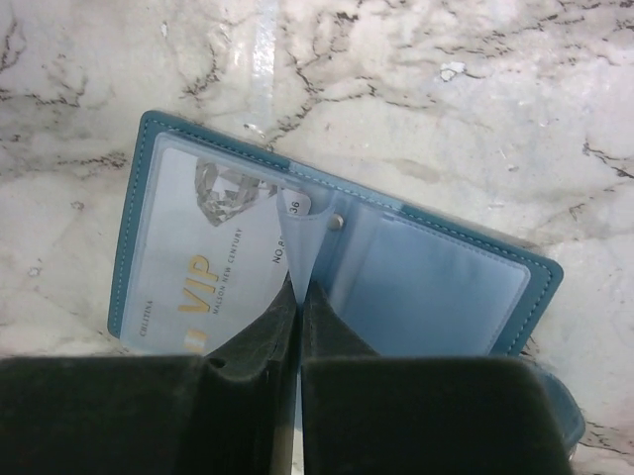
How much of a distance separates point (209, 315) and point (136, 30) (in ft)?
0.356

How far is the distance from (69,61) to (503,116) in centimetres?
15.6

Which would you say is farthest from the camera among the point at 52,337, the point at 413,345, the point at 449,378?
the point at 52,337

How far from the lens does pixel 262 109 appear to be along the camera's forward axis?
0.137m

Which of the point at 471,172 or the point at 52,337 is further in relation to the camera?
the point at 52,337

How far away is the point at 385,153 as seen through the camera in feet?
0.442

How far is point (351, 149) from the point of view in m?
0.136

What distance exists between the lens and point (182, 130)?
0.143m

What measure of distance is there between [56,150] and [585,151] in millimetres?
195

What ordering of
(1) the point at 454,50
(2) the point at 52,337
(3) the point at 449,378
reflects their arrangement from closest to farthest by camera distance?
1. (3) the point at 449,378
2. (1) the point at 454,50
3. (2) the point at 52,337

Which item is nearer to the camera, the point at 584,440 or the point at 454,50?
the point at 454,50

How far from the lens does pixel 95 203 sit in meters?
0.160

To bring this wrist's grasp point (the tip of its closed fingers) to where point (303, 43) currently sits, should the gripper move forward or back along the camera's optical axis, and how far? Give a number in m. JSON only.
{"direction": "back", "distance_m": 0.021}

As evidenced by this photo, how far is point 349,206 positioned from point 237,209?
0.134 ft

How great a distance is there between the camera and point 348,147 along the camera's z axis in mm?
136

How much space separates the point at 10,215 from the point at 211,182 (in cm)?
10.0

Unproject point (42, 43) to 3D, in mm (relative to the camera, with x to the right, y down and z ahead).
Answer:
(-103, -73, 143)

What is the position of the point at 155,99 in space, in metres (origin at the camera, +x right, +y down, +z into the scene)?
(-0.061, -0.052, 0.142)

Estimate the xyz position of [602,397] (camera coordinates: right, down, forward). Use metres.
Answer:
(0.110, 0.061, 0.149)

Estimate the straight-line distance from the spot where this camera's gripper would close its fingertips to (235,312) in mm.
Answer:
29

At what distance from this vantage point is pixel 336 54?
0.420 feet

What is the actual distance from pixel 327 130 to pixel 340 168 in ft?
0.046

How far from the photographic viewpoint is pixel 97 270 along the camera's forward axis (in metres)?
0.170

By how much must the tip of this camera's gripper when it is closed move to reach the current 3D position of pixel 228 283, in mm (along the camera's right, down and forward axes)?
(-29, -3, 2)

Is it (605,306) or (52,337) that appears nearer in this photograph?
(605,306)

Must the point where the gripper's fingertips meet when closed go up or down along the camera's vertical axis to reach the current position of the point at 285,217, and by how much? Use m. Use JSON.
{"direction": "up", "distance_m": 0.028}

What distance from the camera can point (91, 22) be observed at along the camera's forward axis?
13.8 centimetres
